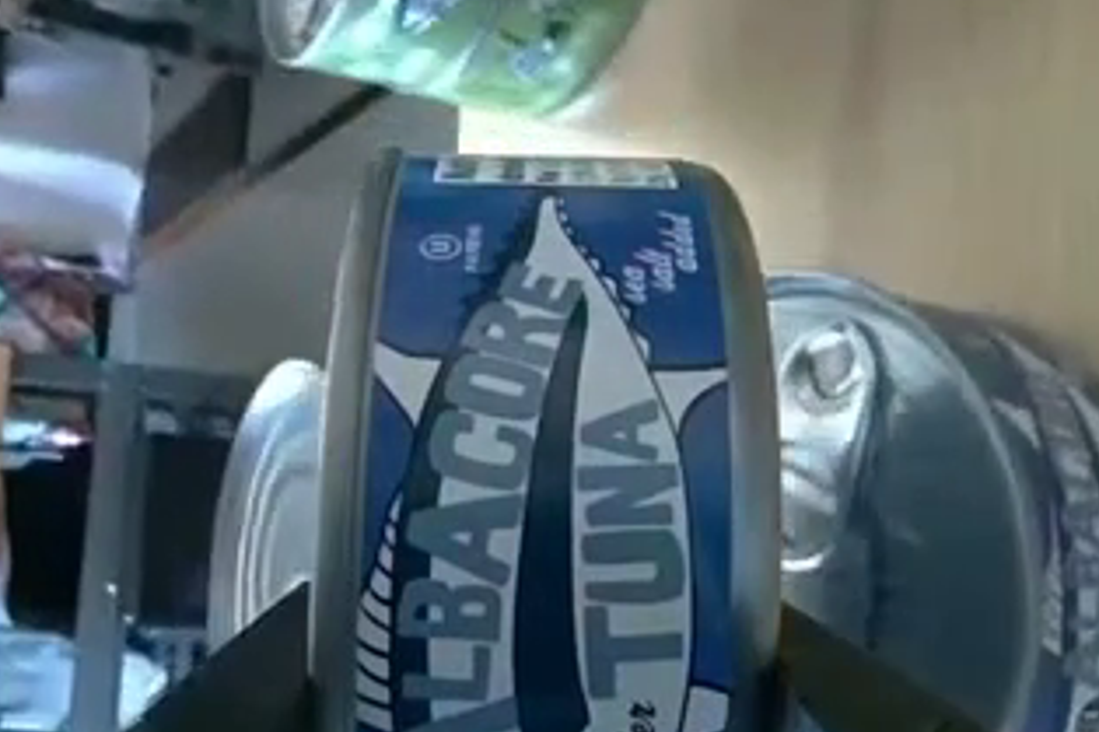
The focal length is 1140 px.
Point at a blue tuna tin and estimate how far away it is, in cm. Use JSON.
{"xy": [561, 621], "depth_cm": 8.0}
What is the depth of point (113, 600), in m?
2.74
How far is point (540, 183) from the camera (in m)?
0.09
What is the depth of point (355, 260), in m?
0.09
